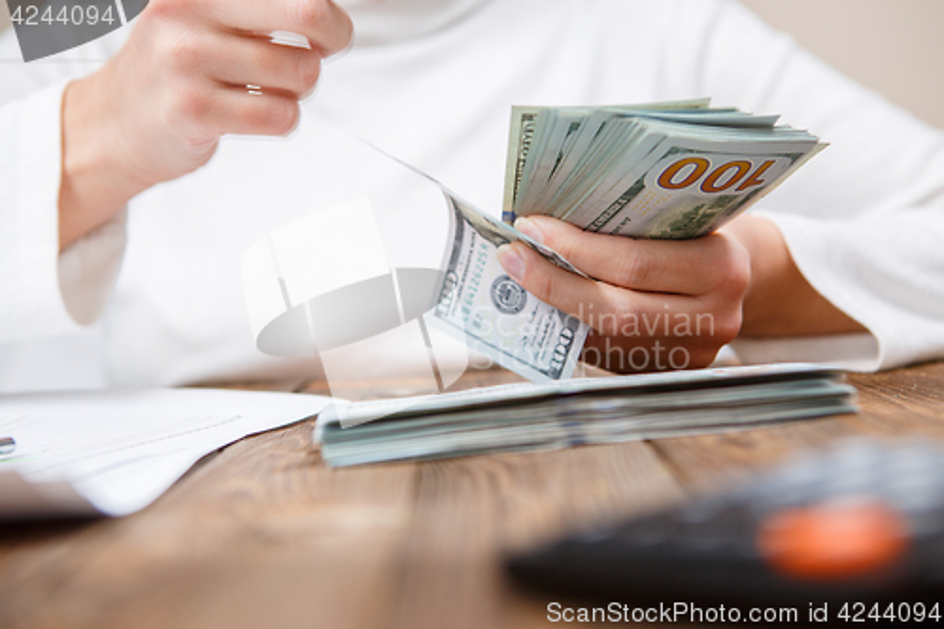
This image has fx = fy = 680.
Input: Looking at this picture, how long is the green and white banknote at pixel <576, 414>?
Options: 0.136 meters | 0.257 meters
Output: 0.136 meters
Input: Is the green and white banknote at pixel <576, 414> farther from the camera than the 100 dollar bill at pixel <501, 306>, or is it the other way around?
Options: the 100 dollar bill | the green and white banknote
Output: the 100 dollar bill
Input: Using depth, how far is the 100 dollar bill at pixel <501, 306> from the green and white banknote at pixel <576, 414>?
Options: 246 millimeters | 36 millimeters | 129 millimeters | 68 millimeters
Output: 68 millimeters
